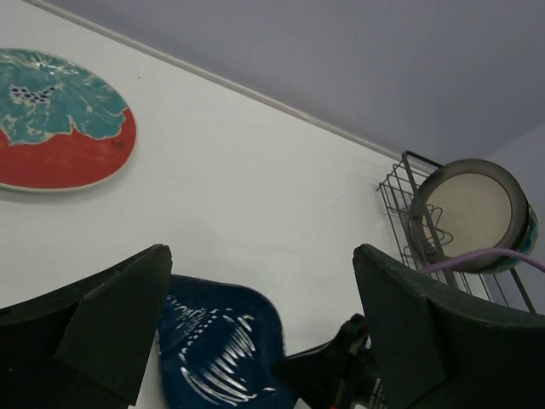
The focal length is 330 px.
> How do the red plate at (51, 118) and the spot at (415, 252) compare, which is closer to the camera? Reply in plain English.
In the depth comparison of the red plate at (51, 118) and the spot at (415, 252), the closer one is the red plate at (51, 118).
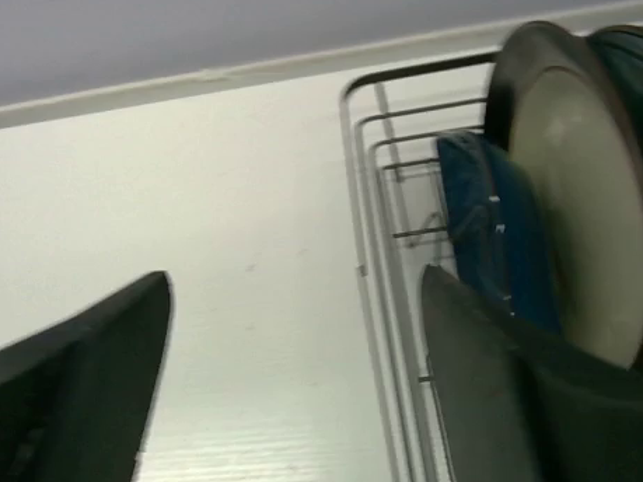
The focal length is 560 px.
> How do the cream plate at (579, 220) and the spot at (94, 321) compare, which is closer to the camera? Reply in plain English.
In the depth comparison of the cream plate at (579, 220) and the spot at (94, 321), the closer one is the spot at (94, 321).
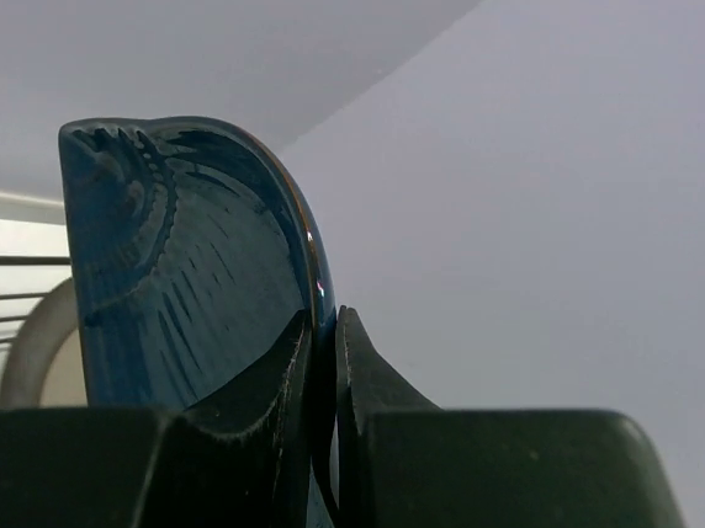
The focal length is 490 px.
> How do the spot at (577, 100) and the dark teal plate at (184, 265) compare, which is closer to the camera? Reply in plain English.
In the depth comparison of the spot at (577, 100) and the dark teal plate at (184, 265), the closer one is the dark teal plate at (184, 265).
